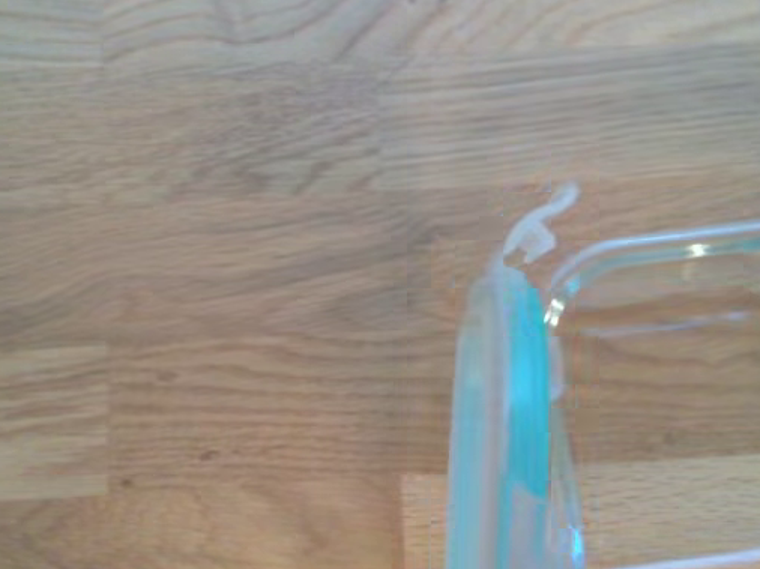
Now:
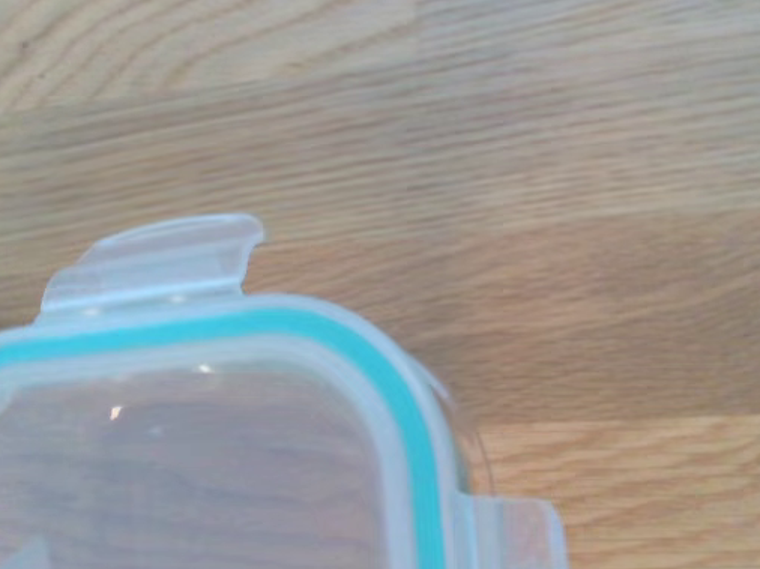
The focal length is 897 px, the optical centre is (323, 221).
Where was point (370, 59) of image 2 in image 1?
[731, 36]
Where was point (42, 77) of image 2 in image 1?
[460, 27]
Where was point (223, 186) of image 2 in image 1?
[621, 125]
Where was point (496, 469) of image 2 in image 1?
out of view
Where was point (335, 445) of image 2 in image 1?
[732, 319]
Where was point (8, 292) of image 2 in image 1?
[443, 201]
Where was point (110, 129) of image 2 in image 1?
[523, 74]
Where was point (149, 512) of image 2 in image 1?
[592, 371]
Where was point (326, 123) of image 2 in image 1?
[701, 82]
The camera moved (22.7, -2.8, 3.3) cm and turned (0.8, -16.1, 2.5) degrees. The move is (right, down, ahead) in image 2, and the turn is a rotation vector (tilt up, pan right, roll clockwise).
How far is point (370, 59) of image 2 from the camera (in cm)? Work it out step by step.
Match in image 1: (731, 36)
Lens distortion: small
Without the rotation = (731, 36) rotated by (-0.8, 16.1, -2.5) degrees = (1078, -13)
Parallax in x = 1078 − 370 = 708 px
Pixels from centre = 1078 − 323 = 755 px
Depth = (focal length × move right − pixels from centre × move ahead) ÷ parallax = (897 × 22.7 − 755 × 3.3) ÷ 708 = (20361.9 − 2491.5) ÷ 708 = 17870.4 ÷ 708 = 25.2 cm
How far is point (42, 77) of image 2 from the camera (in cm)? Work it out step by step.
Match in image 1: (460, 27)
Lens distortion: small
Without the rotation = (460, 27) rotated by (-0.8, 16.1, -2.5) degrees = (727, 12)
Parallax in x = 727 − 42 = 685 px
Pixels from centre = 727 − 323 = 404 px
Depth = (focal length × move right − pixels from centre × move ahead) ÷ parallax = (897 × 22.7 − 404 × 3.3) ÷ 685 = (20361.9 − 1333.2) ÷ 685 = 19028.7 ÷ 685 = 27.8 cm
